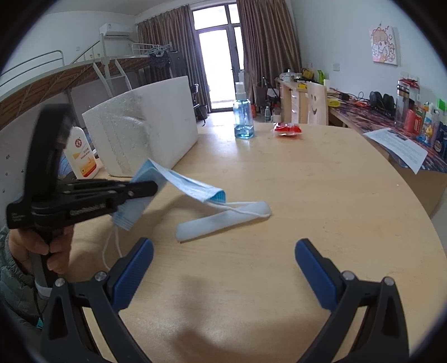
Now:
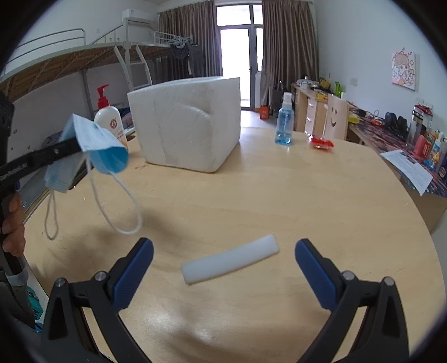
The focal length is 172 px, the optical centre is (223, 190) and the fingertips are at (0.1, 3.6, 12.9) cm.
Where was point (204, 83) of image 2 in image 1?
[133, 92]
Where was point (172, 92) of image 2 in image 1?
[110, 106]
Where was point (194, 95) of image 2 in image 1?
[126, 105]
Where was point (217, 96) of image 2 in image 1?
[149, 102]
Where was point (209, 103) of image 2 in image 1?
[140, 110]
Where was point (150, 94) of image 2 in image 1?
[96, 110]
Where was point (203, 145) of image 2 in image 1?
[145, 151]
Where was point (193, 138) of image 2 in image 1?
[137, 146]
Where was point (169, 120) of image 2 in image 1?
[115, 132]
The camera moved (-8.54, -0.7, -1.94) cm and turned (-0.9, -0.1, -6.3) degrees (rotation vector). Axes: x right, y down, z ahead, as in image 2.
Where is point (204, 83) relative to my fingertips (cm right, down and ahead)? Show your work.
Same point in image 1: (133, 92)
Lens distortion: too large to triangulate
Depth ≈ 20.4 cm
Right of the camera ≈ -2.6 cm
Down from the camera ≈ -14.8 cm
From the fingertips = (right, down, depth) − fingertips = (-2.6, -14.8, 20.4) − (0.1, 3.6, 12.9) = (-2.7, -18.4, 7.5) cm
Would the fingertips close on that exact spot? no
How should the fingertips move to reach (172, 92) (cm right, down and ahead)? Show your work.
Same point in image 1: (110, 106)
Lens distortion: too large to triangulate
Depth ≈ 22.5 cm
Right of the camera ≈ -7.9 cm
Down from the camera ≈ -15.0 cm
From the fingertips = (right, down, depth) − fingertips = (-7.9, -15.0, 22.5) − (0.1, 3.6, 12.9) = (-8.0, -18.6, 9.6) cm
Would the fingertips close on that exact spot? no
